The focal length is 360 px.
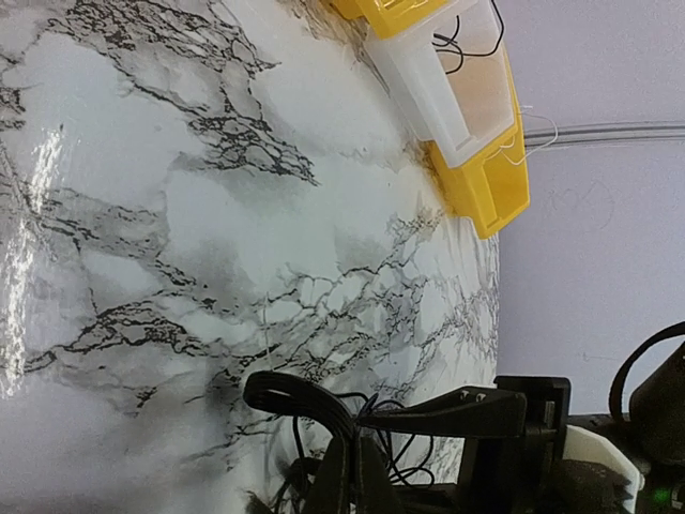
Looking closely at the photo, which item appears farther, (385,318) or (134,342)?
(385,318)

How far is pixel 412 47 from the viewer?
0.591 feet

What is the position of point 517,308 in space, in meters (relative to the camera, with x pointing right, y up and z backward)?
(0.328, -0.087, -0.651)

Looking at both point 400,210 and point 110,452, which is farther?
point 400,210

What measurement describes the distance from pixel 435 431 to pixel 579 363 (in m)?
0.579

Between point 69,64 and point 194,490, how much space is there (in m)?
0.133

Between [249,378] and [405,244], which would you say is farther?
[405,244]

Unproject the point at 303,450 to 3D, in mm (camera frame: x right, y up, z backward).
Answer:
(-20, -82, -144)

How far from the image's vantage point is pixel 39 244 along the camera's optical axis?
0.064m

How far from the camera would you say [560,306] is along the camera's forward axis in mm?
608

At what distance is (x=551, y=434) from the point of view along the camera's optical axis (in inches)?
5.58

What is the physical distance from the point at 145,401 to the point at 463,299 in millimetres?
351

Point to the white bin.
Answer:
(455,80)

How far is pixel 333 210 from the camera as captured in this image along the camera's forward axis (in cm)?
17.2

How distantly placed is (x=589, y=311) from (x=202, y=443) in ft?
2.266

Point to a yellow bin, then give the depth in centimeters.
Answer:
[484, 177], 29.1 centimeters

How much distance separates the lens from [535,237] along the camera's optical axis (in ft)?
2.157

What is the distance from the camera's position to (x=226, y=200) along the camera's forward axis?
0.382 feet

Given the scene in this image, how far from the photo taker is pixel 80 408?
0.069 meters
